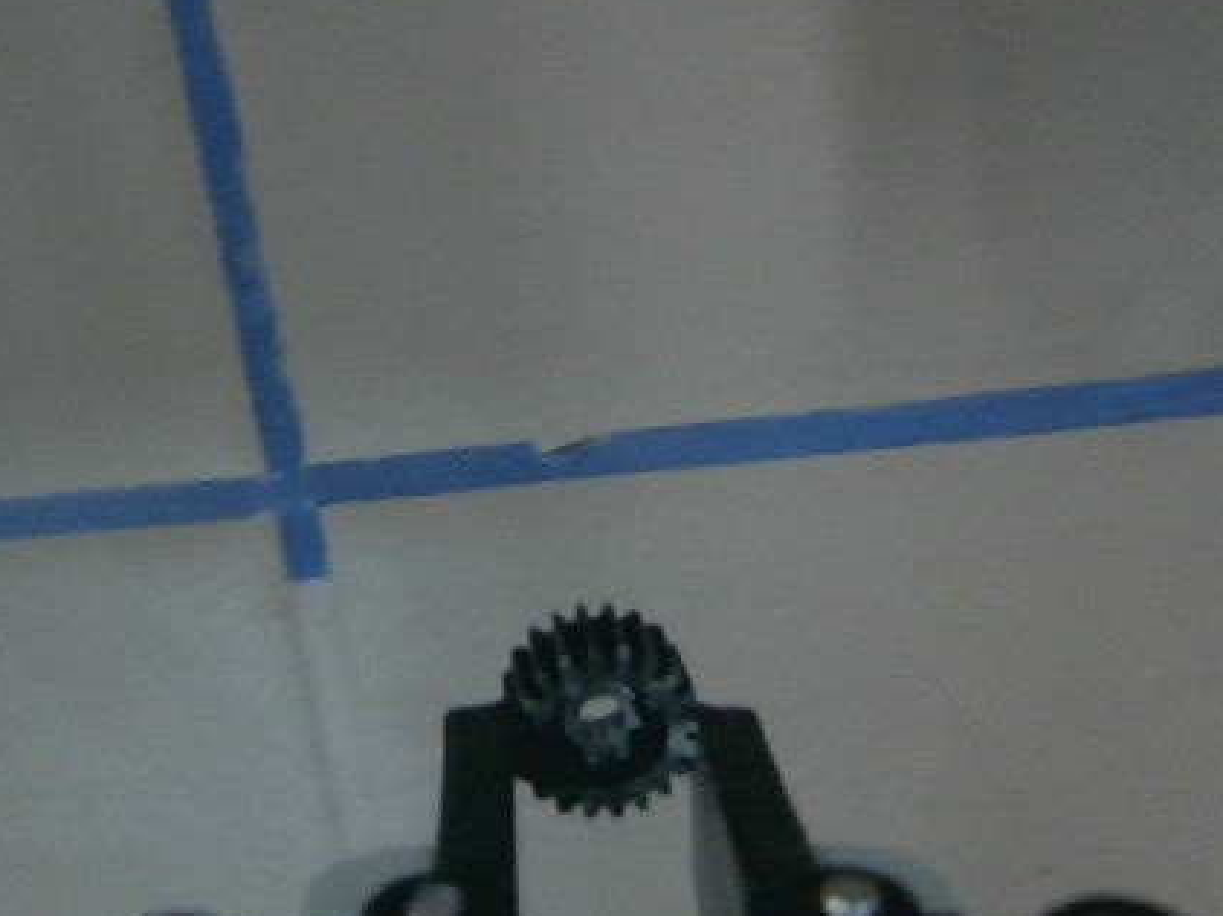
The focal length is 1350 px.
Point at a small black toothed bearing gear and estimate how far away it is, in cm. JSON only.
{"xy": [583, 729], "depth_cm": 14.9}
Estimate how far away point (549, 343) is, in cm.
24.0
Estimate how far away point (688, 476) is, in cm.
24.3
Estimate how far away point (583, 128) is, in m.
0.230
